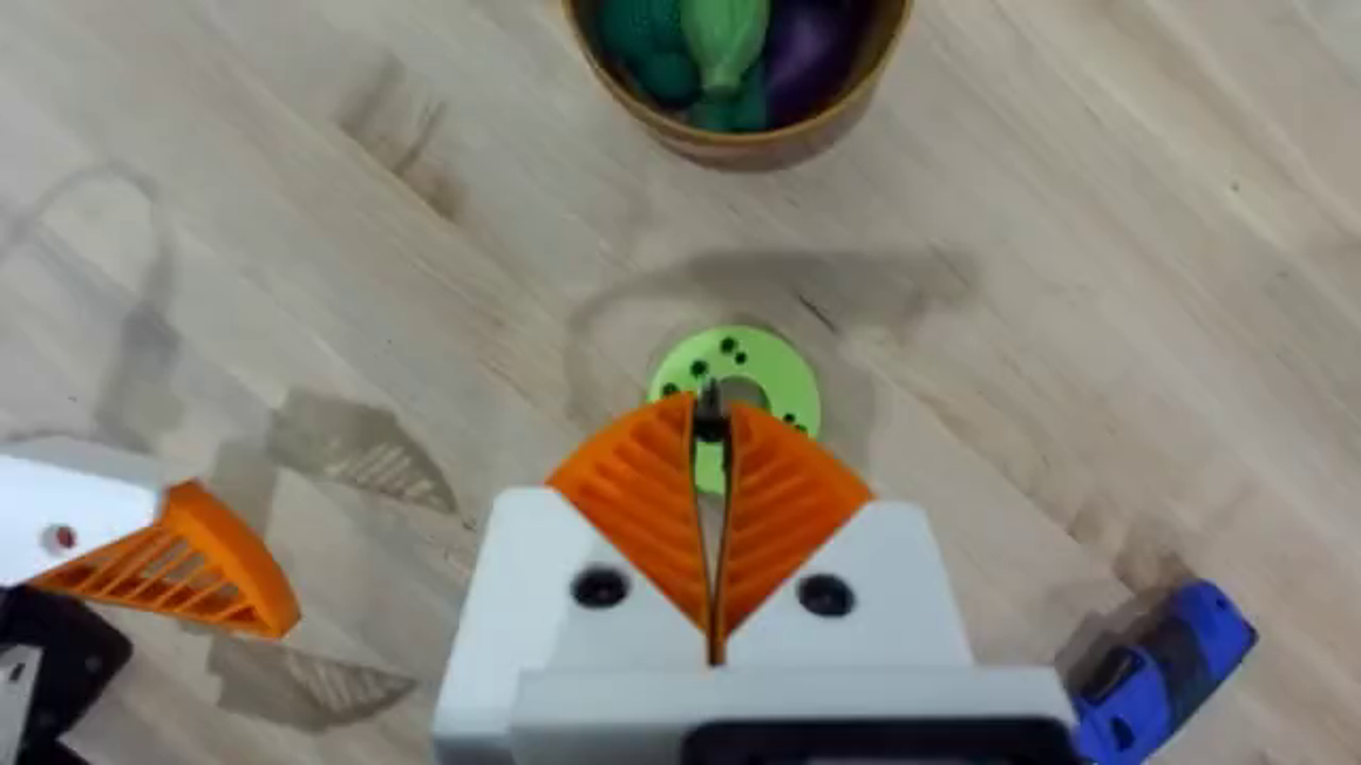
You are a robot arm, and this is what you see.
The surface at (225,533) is 169 millimetres above the table.
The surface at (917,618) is 321 millimetres above the table.
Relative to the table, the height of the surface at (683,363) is 20 millimetres.
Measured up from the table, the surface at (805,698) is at 337 millimetres.
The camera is 418 millimetres above the table.
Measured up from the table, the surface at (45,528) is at 181 millimetres.
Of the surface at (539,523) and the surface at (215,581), the surface at (539,523) is higher.
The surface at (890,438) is 0 millimetres above the table.
